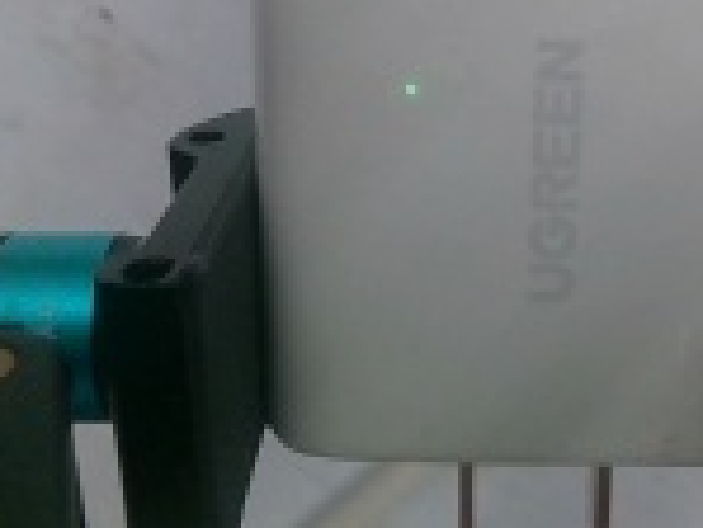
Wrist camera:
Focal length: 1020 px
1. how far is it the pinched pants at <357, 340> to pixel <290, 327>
I can't find the pinched pants in this picture.
